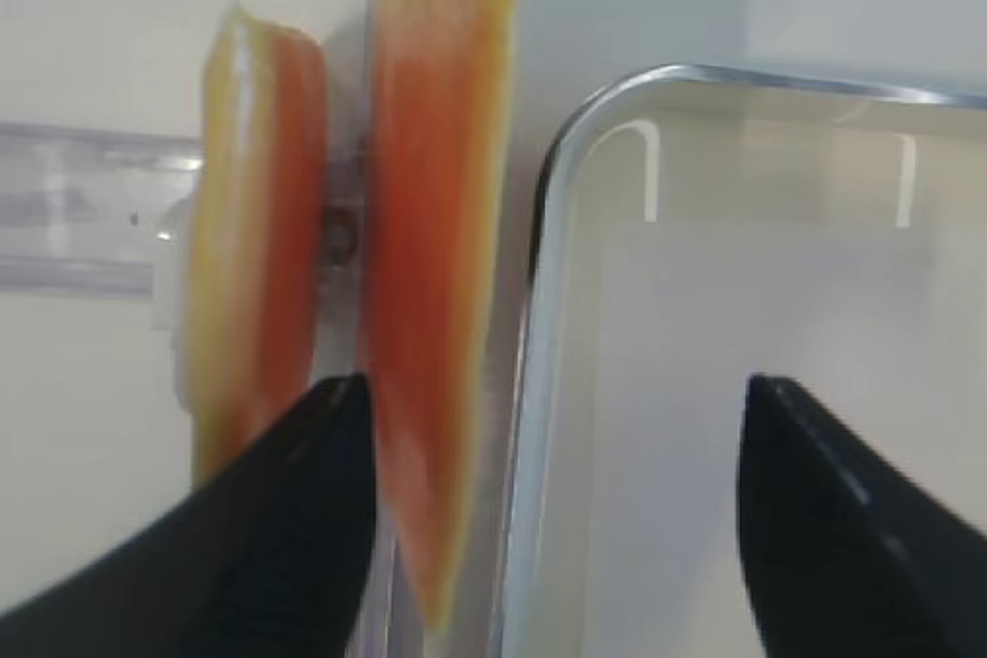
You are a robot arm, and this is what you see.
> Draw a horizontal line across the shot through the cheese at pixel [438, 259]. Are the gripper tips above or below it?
below
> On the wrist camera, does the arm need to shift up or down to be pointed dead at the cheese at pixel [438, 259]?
up
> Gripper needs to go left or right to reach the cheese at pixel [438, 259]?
left
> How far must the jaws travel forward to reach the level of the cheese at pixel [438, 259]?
1 cm
